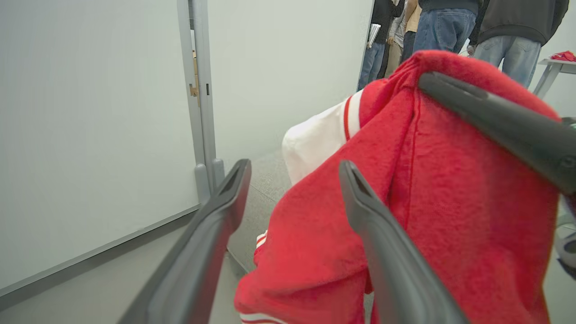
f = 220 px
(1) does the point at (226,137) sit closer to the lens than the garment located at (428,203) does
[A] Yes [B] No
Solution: [B]
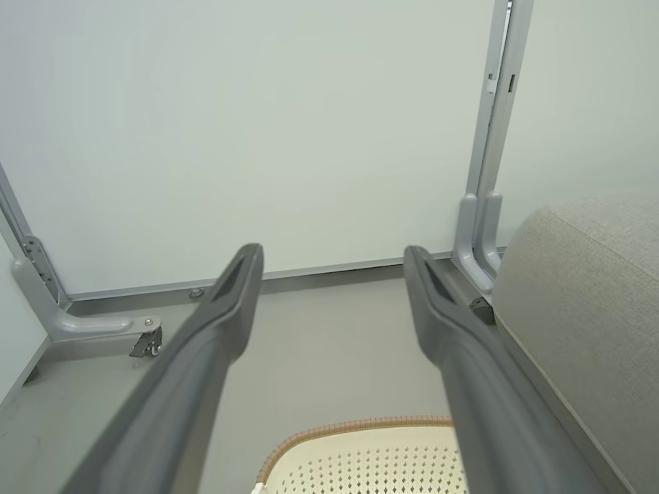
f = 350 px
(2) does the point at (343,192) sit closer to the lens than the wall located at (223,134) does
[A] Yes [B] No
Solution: [B]
